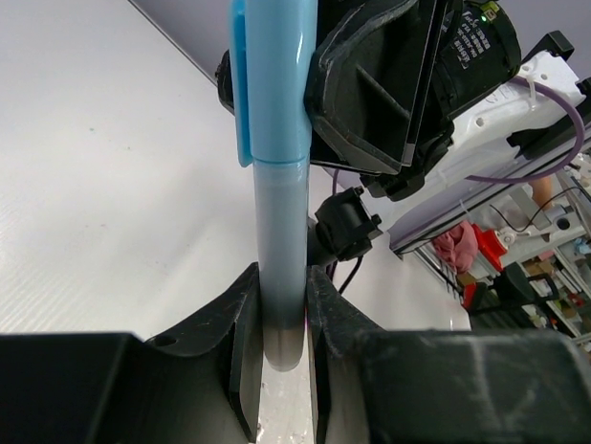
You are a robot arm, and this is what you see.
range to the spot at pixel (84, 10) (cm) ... 54.5
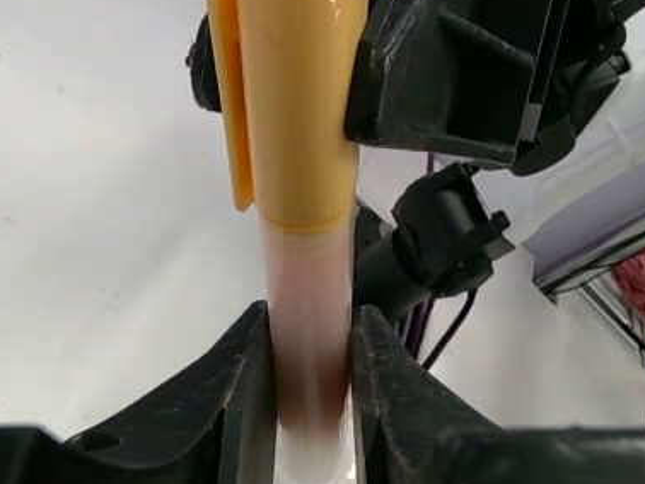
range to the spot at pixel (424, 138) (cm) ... 14.8
